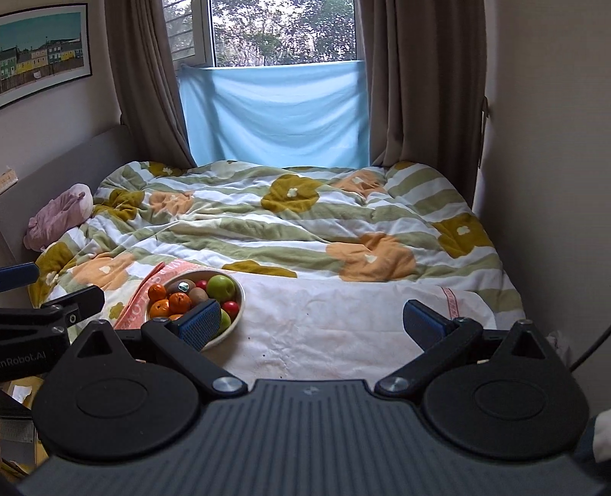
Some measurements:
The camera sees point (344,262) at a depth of 0.847 m.
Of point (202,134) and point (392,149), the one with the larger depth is point (202,134).
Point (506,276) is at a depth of 0.701 m.
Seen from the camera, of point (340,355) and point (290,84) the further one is point (290,84).
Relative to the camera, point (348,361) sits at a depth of 0.403 m.
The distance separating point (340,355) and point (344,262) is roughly 0.449 m.
